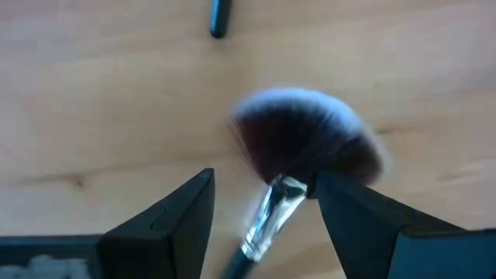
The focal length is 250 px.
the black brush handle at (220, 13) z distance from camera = 97mm
